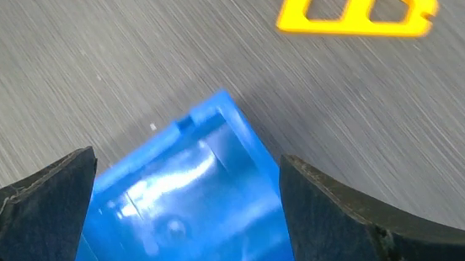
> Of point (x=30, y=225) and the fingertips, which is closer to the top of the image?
The fingertips are nearer the top of the image than point (x=30, y=225).
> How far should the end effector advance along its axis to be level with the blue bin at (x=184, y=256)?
Still 5 cm.
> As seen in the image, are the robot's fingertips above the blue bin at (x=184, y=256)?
Yes.
